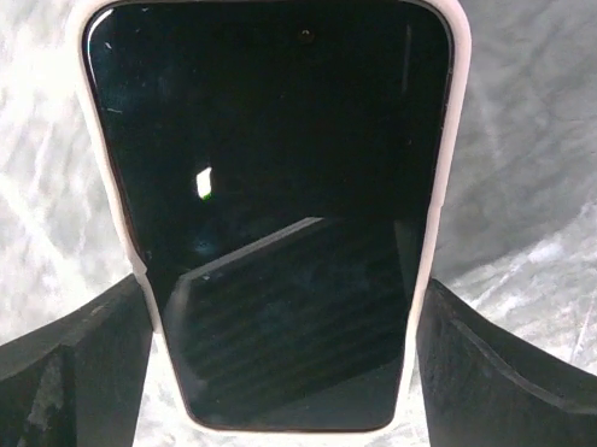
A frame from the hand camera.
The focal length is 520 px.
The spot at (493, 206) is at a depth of 13.1 cm.
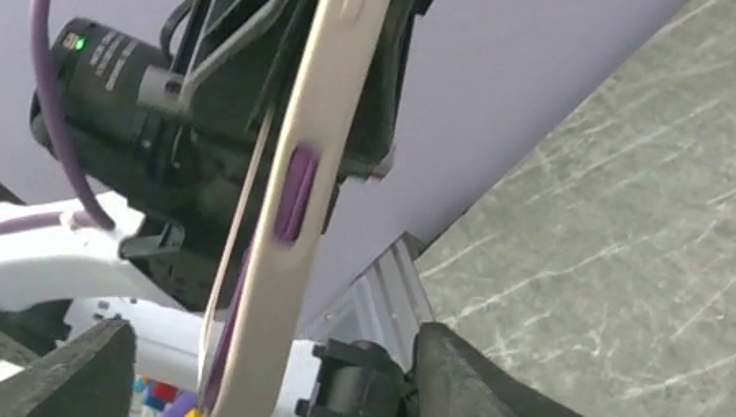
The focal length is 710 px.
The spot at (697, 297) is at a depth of 52.1 cm.
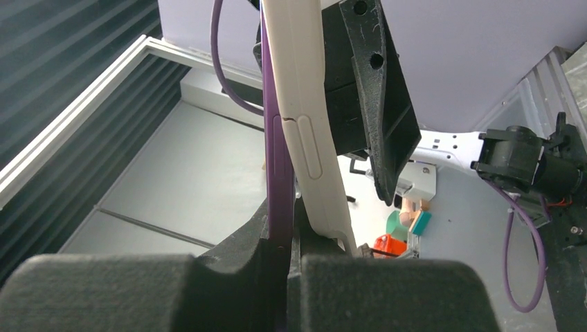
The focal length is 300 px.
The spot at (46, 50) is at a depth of 192.2 cm.
